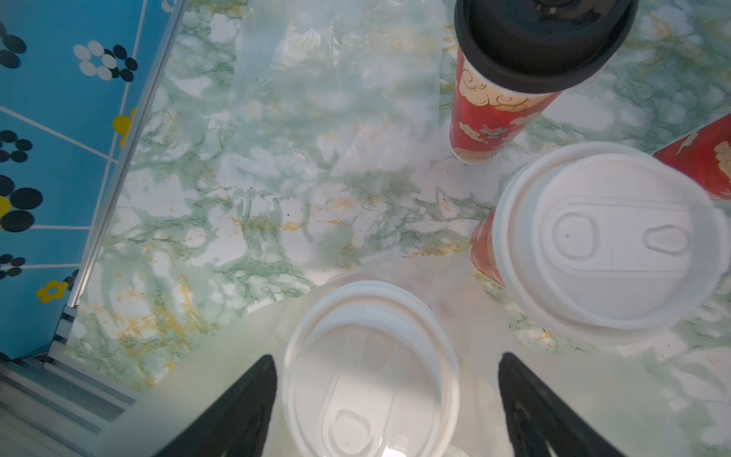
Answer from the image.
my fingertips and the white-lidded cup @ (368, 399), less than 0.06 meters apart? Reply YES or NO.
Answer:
YES
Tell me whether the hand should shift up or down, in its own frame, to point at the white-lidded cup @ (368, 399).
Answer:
down
